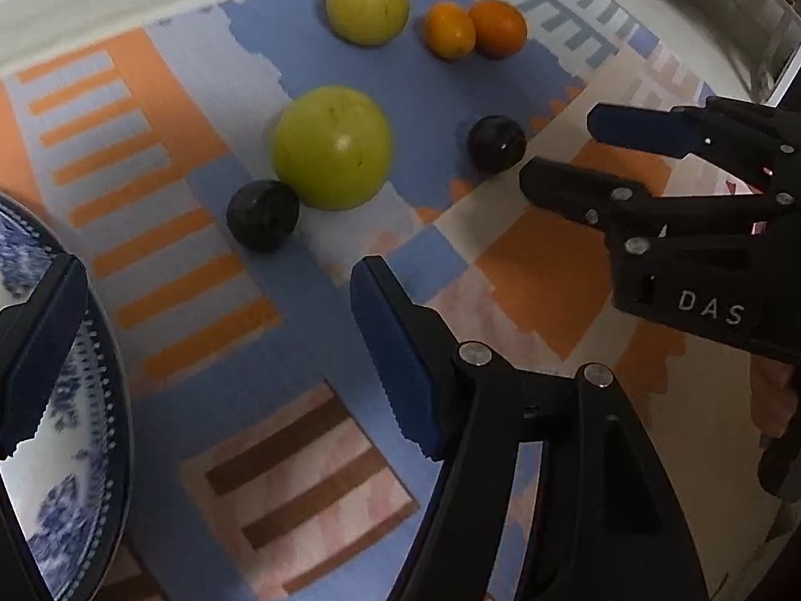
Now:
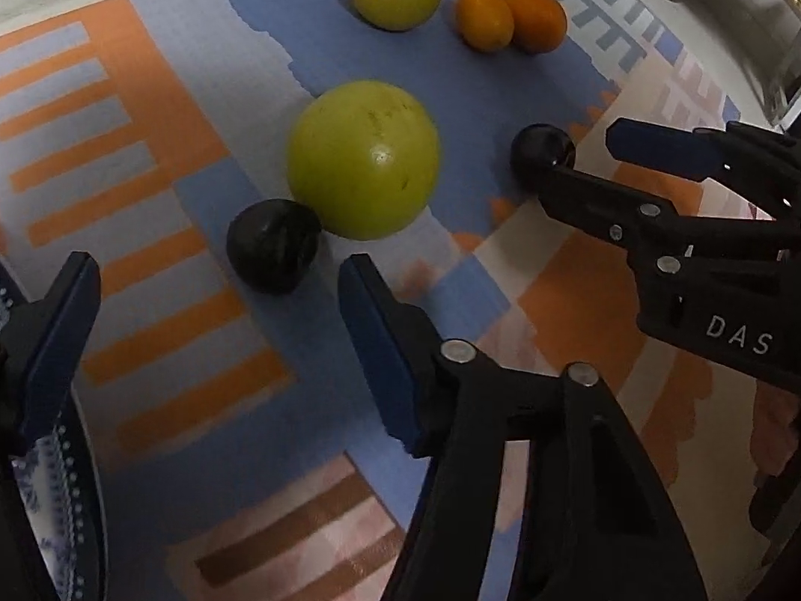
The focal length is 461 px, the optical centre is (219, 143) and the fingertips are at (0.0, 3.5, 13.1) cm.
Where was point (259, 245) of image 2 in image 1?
[250, 216]
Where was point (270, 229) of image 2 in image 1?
[258, 202]
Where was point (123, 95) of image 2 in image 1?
[144, 108]
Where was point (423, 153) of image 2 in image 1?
[374, 138]
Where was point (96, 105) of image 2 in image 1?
[121, 117]
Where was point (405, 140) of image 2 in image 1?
[357, 128]
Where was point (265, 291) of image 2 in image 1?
[257, 251]
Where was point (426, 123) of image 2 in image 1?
[376, 114]
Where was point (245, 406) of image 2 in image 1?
[244, 341]
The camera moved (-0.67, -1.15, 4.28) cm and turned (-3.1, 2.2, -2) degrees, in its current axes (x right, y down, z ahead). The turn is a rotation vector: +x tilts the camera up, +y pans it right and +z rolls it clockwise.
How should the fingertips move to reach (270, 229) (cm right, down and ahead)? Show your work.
Match in image 1: (258, 202)
Lens distortion: small
With the camera's turn undone = (258, 202) rotated by (3.1, -2.2, 2) degrees = (238, 178)
Parallax in y = 178 − 229 = -51 px
Pixels from centre = 178 − 143 = 35 px
Depth = (focal length × move down − pixels from centre × move ahead) / parallax = (461 × (-1.15) − 35 × 4.28) / (-51) = (-530.15 − 149.8) / (-51) = -679.95 / (-51) = 13.3 cm
Right of the camera = (x − centre x) × depth / focal length = (270 − 219) × 13.3 / 461 = 1.5 cm
Down from the camera = (y − centre y) × depth / focal length = (229 − 143) × 13.3 / 461 = 2.5 cm
Offset = (right, down, depth) − fingertips = (1.5, 2.5, 13.3) − (0.0, 3.5, 13.1) = (1.5, -1.0, 0.2) cm
Between the fingers? yes
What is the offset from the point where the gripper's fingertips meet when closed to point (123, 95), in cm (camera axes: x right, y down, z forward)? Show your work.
Match in image 1: (144, 108)
Lens distortion: small
With the camera's turn undone = (144, 108) rotated by (3.1, -2.2, 2) degrees = (127, 80)
Parallax in y = 80 − 95 = -15 px
Pixels from centre = 80 − 143 = -63 px
Depth = (focal length × move down − pixels from centre × move ahead) / parallax = (461 × (-1.15) − (-63) × 4.28) / (-15) = (-530.15 − (-269.64)) / (-15) = -260.51 / (-15) = 17.4 cm
Right of the camera = (x − centre x) × depth / focal length = (123 − 219) × 17.4 / 461 = -3.6 cm
Down from the camera = (y − centre y) × depth / focal length = (95 − 143) × 17.4 / 461 = -1.8 cm
Offset = (right, down, depth) − fingertips = (-3.6, -1.8, 17.4) − (0.0, 3.5, 13.1) = (-3.6, -5.3, 4.3) cm
Between the fingers? no
